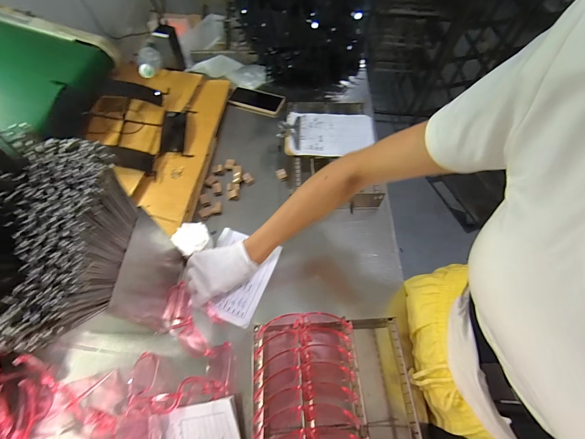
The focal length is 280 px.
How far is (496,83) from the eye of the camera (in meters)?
0.223

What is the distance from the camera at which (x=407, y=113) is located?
6.241ft

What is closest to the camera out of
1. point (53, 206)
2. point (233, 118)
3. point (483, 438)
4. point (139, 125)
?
point (53, 206)

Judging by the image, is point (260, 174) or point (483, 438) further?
point (260, 174)

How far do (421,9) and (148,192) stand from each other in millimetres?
1851

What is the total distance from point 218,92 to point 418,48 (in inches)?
56.96

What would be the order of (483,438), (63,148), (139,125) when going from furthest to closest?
(139,125) > (483,438) > (63,148)

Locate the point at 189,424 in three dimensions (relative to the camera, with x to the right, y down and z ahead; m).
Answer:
(-0.161, 0.320, 0.431)

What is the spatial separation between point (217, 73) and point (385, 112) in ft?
4.602

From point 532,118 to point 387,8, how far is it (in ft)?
6.296

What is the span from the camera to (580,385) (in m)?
0.178

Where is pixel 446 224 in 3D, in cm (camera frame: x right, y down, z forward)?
(90.0, 3.0, 160.5)

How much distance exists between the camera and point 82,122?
0.735 meters

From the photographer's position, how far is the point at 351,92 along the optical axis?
86.2 cm

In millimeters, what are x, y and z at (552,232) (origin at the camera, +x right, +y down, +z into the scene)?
(180, 9, 190)

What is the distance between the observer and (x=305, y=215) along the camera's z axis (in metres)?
0.442

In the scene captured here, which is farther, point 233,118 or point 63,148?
point 233,118

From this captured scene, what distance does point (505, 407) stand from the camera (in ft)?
1.000

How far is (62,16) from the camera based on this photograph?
0.895m

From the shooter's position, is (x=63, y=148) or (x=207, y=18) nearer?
(x=63, y=148)

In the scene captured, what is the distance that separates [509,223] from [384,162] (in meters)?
0.169

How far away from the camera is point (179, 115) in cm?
76.2

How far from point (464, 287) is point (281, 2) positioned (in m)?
0.843
